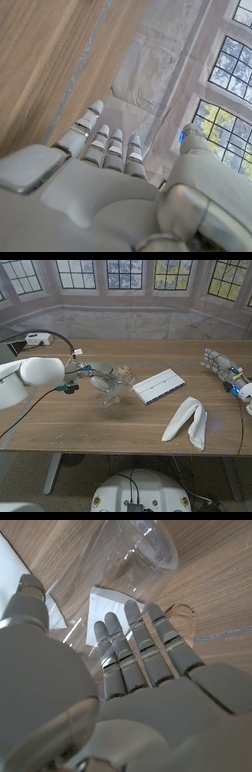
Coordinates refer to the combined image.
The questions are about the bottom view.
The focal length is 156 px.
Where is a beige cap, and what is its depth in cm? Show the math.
Location: (182, 618)
Edges: (172, 605), (195, 633)
Span in pixels = √((195 − 172)² + (633 − 605)²) = 36 px
Real span ≈ 6.5 cm
Distance = focal length × real span / span in pixels = 156 × 6.5 / 36 = 28.2 cm
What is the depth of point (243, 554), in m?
0.208
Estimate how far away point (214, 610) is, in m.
0.300
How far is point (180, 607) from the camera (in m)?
0.299
